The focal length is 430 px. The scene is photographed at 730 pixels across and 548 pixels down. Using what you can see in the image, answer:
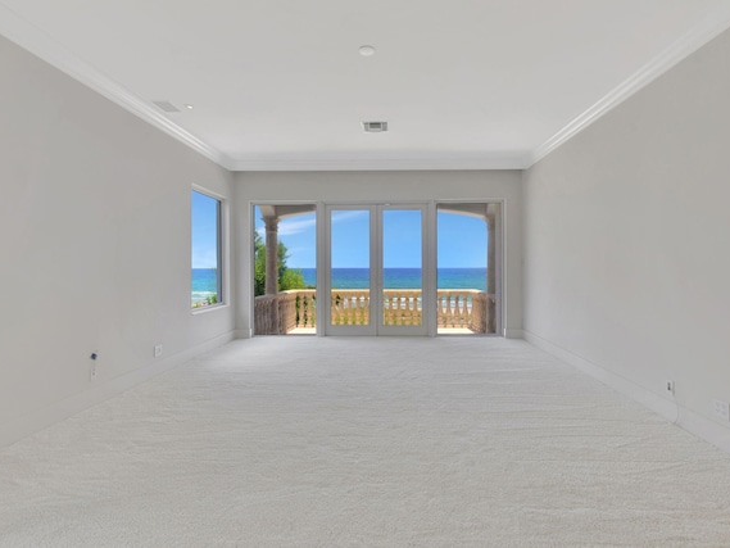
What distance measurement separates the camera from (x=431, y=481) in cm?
217

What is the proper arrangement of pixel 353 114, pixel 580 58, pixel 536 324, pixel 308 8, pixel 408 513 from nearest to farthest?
pixel 408 513 < pixel 308 8 < pixel 580 58 < pixel 353 114 < pixel 536 324

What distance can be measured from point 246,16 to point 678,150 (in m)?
3.01

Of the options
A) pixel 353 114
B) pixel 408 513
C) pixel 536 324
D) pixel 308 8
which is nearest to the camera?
pixel 408 513

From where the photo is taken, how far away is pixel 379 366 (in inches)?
185

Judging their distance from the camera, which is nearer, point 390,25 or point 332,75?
point 390,25

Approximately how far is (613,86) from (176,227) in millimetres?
4534

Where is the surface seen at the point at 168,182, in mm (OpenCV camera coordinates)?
(-2109, -981, 4711)

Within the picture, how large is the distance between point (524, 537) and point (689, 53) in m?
3.16

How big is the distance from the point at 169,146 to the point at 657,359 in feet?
16.4

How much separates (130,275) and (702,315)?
451 centimetres

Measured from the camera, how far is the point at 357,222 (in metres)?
6.65

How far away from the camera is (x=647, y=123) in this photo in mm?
3286

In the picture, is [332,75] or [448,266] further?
[448,266]

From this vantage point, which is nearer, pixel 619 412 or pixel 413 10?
pixel 413 10

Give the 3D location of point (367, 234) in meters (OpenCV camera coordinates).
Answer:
(0.05, -0.61, 6.63)

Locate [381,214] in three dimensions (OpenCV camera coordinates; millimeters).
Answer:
(261, -905, 6600)

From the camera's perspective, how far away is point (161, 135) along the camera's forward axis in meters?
4.56

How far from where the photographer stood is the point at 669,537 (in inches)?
66.7

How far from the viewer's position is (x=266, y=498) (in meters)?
2.05

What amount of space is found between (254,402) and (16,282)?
5.87ft

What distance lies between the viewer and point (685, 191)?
2863 millimetres

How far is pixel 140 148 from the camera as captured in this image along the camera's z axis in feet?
13.8
